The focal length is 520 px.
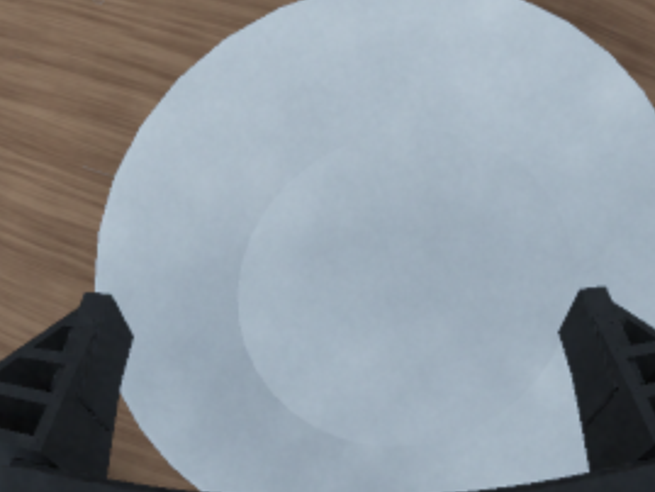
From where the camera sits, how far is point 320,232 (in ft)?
0.513

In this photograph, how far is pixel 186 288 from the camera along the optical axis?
0.506ft

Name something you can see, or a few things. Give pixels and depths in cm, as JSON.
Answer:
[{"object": "plate", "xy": [385, 244], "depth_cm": 15.8}]

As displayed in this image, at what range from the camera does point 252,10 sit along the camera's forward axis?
14.3 cm

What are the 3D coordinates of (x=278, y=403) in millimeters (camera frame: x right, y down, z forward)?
(-16, 53, 171)

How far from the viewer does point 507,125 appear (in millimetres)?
146

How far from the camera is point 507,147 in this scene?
0.491 ft

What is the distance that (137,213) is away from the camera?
5.62 inches

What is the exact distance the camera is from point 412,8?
12.8 centimetres

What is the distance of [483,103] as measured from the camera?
0.468ft
